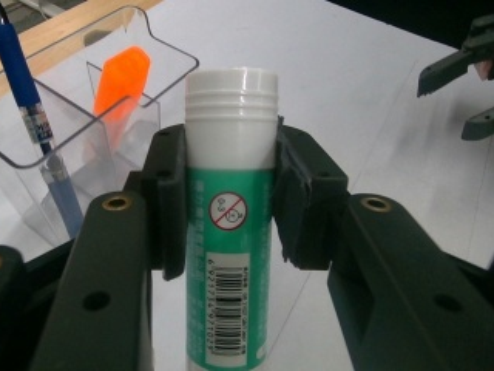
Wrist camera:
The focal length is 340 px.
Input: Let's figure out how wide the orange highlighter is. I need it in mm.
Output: 20 millimeters
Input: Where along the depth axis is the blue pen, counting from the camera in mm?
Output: 154 millimeters
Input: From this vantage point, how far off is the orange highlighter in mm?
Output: 163 millimeters
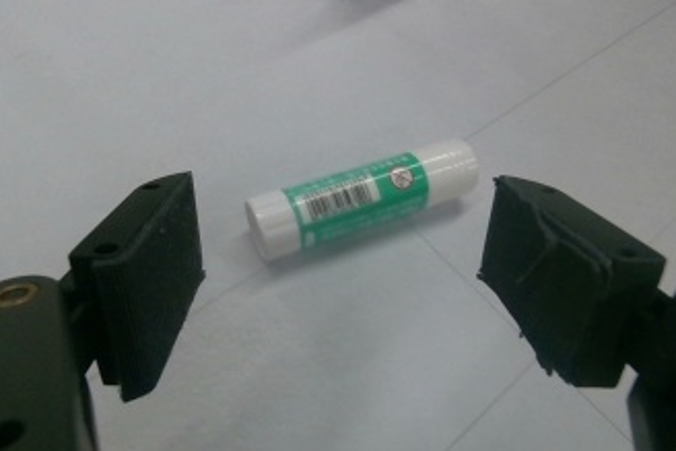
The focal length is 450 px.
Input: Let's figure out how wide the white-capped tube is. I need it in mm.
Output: 24 millimeters
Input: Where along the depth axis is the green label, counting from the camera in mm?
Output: 174 millimeters
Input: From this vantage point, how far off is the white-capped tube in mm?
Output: 167 millimeters
